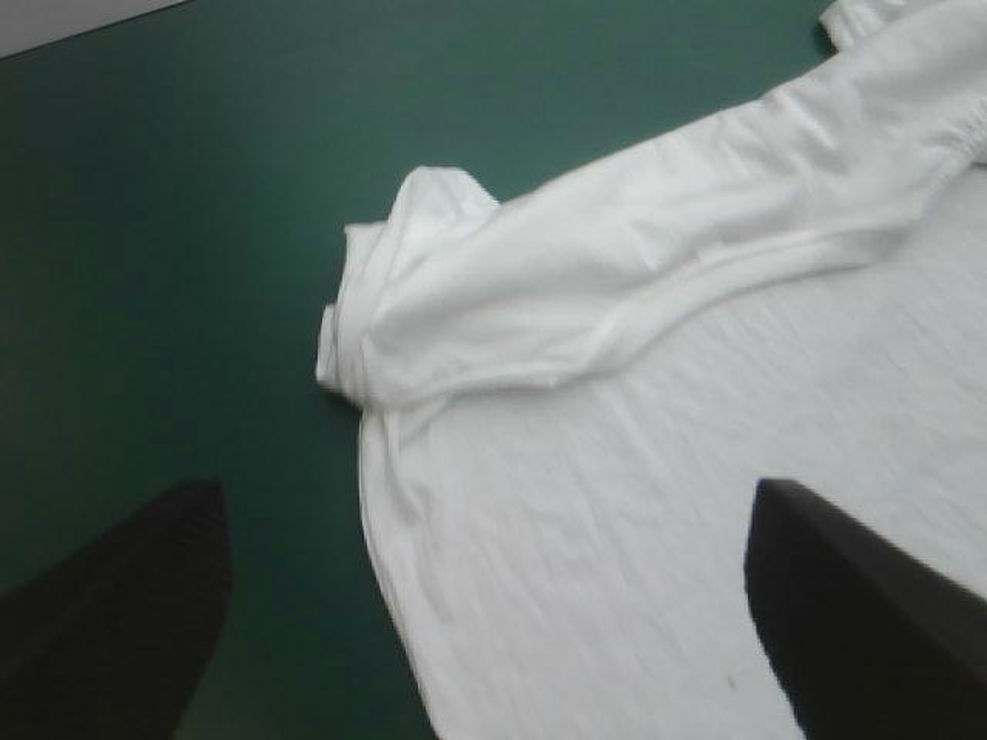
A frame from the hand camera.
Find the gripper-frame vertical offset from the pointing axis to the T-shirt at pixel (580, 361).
Down 7.4 cm
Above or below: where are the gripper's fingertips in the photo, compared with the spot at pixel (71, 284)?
Below
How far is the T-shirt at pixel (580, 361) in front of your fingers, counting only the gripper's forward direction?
Roughly 24.4 cm
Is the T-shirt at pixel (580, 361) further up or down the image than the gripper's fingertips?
Up
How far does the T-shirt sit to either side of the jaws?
Right 4.6 cm
